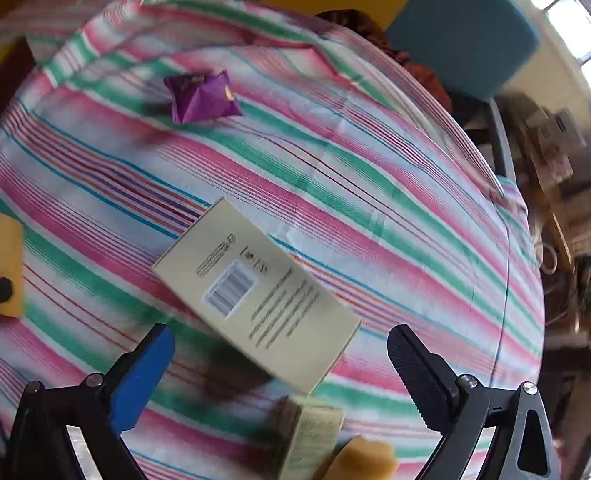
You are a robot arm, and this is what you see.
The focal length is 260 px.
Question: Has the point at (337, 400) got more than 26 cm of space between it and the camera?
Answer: No.

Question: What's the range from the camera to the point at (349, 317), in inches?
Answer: 5.0

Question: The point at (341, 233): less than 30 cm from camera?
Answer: Yes.

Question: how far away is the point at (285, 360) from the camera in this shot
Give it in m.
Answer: 0.109

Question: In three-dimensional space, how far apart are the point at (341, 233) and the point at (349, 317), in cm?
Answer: 8.4

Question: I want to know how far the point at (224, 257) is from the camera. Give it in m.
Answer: 0.113

